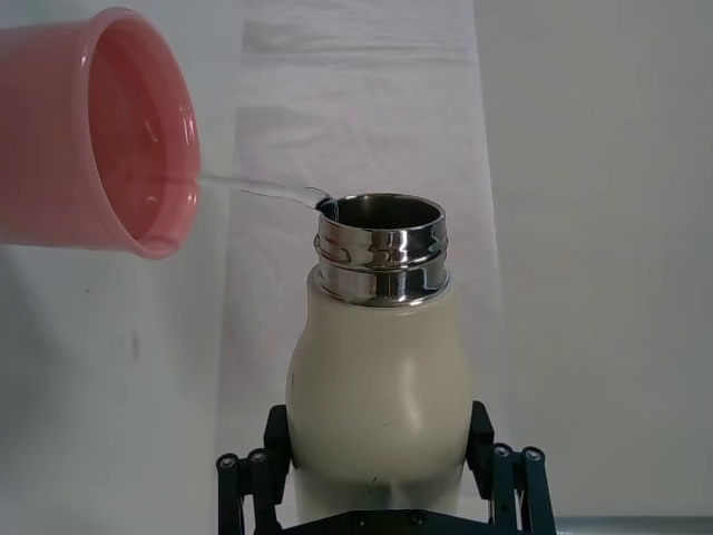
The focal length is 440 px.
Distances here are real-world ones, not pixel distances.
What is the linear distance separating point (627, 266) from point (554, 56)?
33.8 cm

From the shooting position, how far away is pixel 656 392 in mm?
661

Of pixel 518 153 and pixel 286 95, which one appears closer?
pixel 286 95

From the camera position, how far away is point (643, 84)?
25.50 inches

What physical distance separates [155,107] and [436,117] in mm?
480

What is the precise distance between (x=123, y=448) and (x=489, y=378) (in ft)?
1.205

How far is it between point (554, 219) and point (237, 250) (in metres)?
0.473

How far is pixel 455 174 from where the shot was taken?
550mm

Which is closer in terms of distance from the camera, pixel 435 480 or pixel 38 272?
pixel 435 480

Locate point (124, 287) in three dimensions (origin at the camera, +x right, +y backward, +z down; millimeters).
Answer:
(-140, -258, 7)

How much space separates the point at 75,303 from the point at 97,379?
44mm

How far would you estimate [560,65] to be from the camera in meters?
0.648

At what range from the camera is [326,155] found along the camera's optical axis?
0.554 m

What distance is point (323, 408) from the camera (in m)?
0.143

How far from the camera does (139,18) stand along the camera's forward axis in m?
0.116

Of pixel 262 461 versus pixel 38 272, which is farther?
pixel 38 272

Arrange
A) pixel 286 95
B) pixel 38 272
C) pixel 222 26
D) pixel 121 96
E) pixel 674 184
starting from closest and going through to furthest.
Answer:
1. pixel 121 96
2. pixel 38 272
3. pixel 222 26
4. pixel 286 95
5. pixel 674 184

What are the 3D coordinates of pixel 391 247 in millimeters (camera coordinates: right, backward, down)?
(9, -126, -8)

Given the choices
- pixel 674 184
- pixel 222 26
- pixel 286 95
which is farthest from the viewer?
pixel 674 184

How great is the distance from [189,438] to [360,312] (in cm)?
27.7

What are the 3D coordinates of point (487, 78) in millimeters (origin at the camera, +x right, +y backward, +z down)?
(188, -645, -290)

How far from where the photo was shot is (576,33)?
64.6 centimetres

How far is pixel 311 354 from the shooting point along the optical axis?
14.4 cm
